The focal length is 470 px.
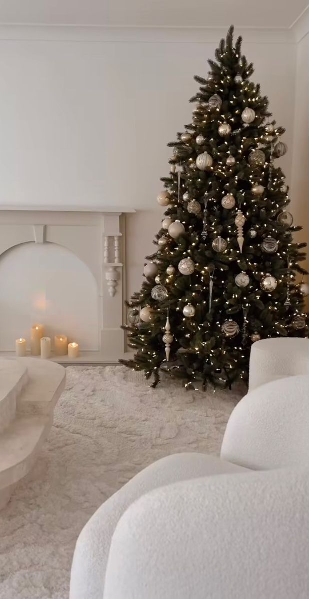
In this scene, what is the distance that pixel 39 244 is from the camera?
13.5 feet

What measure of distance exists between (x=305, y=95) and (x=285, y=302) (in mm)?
1765

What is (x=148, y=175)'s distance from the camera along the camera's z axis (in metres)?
4.04

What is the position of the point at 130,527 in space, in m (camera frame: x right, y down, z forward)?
(-0.05, 0.43, 0.90)

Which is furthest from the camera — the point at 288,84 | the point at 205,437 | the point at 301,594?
the point at 288,84

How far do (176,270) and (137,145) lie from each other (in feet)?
4.52

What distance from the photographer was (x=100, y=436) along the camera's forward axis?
8.87 feet

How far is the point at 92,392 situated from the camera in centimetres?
335

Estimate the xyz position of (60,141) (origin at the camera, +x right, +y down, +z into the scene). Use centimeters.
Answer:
(-79, -133, 396)

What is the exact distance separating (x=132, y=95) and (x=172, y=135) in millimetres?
460

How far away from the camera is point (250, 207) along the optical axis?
3.12 m

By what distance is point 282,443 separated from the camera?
111 centimetres

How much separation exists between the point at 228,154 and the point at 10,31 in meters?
2.15

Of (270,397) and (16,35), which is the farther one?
(16,35)

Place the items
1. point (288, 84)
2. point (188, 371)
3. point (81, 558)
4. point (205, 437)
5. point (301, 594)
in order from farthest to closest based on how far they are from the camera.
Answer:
point (288, 84) → point (188, 371) → point (205, 437) → point (81, 558) → point (301, 594)

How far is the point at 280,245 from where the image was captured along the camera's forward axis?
319cm

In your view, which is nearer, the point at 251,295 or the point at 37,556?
the point at 37,556

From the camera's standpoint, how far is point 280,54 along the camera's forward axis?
3.91 metres

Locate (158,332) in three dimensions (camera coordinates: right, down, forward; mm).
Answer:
(28, 232, 3295)

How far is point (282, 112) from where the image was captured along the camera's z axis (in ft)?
13.1

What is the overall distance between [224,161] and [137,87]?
1344mm

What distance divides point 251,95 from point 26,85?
190 cm

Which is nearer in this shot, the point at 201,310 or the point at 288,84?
the point at 201,310
